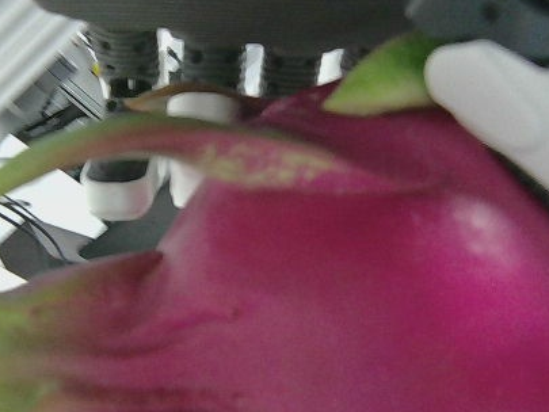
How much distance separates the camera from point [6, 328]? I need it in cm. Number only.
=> 9.9
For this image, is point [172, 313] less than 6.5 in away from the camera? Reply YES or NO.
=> YES
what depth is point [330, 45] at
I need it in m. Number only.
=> 0.101
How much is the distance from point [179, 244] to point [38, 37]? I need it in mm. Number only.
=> 478
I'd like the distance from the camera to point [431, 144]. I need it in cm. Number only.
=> 9.1
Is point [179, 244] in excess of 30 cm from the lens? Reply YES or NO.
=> NO
